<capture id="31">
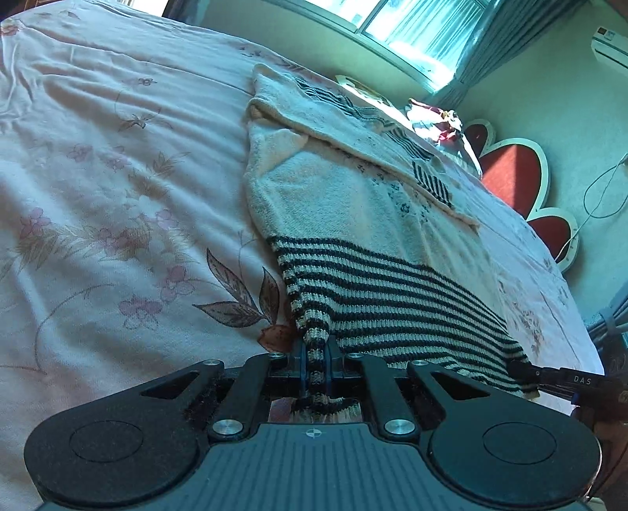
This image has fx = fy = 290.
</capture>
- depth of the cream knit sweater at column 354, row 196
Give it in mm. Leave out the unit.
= 281
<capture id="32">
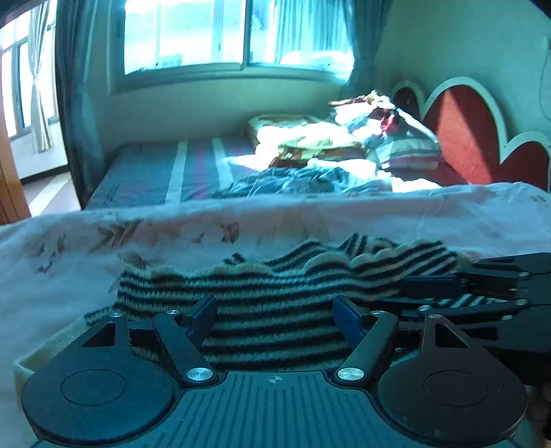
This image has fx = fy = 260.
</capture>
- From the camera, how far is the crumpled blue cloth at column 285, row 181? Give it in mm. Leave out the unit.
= 839
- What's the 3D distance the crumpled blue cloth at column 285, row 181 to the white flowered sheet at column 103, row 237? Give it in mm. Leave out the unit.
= 673
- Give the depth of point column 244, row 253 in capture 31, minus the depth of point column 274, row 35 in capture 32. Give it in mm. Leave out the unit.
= -1212
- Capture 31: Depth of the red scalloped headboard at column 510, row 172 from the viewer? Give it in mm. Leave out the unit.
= 1533
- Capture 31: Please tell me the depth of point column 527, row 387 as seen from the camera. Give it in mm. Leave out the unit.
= 233
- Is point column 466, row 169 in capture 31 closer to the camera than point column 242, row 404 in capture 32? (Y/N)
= N.
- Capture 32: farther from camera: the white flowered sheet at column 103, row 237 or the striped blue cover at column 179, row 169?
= striped blue cover
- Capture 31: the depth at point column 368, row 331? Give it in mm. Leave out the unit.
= 181
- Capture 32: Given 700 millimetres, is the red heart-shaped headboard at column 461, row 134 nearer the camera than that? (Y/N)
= N.
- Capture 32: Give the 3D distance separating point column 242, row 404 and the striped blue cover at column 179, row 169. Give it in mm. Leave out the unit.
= 1189
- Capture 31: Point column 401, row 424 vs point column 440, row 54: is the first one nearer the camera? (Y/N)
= Y.
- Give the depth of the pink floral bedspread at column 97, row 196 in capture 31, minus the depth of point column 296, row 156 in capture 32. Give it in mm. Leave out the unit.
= -949
